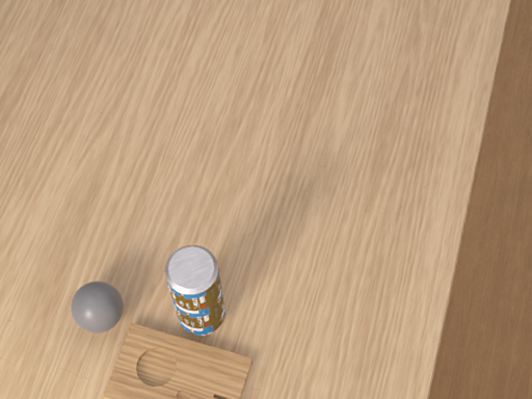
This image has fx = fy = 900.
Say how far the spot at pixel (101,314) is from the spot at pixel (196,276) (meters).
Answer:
0.138 meters
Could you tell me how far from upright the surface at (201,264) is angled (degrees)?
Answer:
90°
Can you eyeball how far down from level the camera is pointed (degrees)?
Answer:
63°
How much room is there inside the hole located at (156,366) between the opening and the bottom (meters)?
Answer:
0.007 meters
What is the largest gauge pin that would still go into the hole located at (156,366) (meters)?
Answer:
0.043 meters
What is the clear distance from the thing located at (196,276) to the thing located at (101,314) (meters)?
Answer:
0.057 meters
